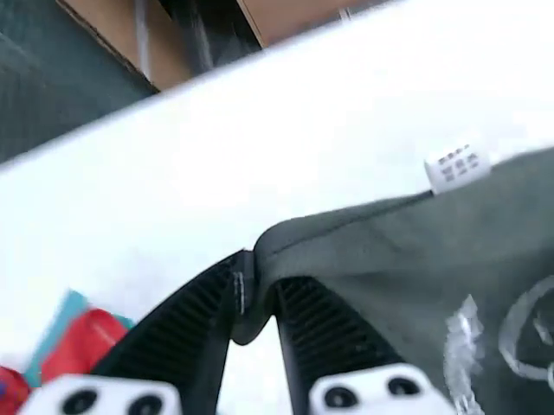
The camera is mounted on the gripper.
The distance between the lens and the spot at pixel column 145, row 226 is 340 millimeters.
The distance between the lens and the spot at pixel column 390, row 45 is 321 millimeters.
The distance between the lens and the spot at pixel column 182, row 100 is 364 millimeters.
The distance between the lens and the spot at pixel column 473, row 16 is 308 millimeters.
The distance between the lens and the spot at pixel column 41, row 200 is 380 millimeters.
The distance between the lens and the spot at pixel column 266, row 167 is 323 millimeters.
